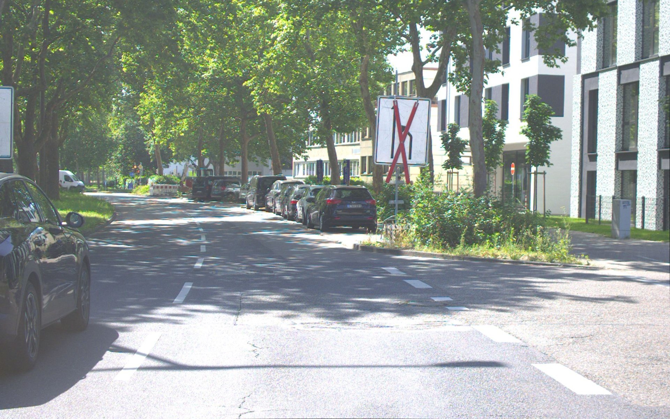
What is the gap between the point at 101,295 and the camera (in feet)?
53.8

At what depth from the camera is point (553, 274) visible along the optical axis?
20324 mm

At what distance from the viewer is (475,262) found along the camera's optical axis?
23262mm

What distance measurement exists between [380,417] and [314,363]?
7.50 ft

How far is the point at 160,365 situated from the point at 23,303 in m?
1.45

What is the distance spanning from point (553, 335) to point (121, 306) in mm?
5541

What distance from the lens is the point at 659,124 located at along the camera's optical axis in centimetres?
4633

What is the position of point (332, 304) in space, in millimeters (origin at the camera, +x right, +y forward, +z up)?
(-2, 15330, -1265)

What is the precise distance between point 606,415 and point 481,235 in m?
17.9

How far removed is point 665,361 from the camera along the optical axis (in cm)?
1064

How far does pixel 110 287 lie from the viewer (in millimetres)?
17510

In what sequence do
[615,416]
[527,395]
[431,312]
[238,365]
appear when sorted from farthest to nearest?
[431,312]
[238,365]
[527,395]
[615,416]

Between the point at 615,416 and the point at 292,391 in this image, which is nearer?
the point at 615,416

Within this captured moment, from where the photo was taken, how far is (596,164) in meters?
53.0

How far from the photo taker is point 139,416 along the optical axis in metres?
7.93

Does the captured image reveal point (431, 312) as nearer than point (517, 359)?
No

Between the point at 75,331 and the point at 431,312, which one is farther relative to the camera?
the point at 431,312

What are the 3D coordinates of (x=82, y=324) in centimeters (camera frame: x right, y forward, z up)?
(-245, 1167, -116)

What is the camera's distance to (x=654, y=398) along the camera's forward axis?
8.61 meters

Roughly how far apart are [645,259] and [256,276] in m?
8.79

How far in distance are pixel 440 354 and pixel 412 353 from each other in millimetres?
262

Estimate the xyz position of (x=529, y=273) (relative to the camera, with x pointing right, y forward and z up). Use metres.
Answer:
(3.37, 20.50, -1.17)

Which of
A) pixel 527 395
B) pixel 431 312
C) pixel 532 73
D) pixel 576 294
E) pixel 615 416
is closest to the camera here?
pixel 615 416
